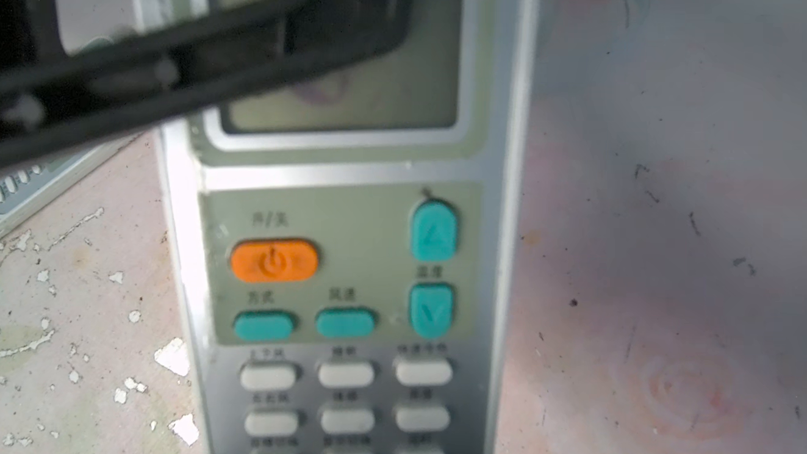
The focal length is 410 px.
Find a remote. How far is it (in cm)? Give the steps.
Pixel: (343, 312)
Opposite edges: (168, 213), (513, 246)
Size in pixels = sqrt((513 - 168)^2 + (246 - 213)^2) = 347 px
Actual size ≈ 5.3 cm
Distance from the camera = focal length * actual size / size in pixels = 410 * 5.3 / 347 = 6.3 cm
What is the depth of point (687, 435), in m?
0.177
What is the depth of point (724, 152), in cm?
18.3
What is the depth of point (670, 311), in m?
0.182
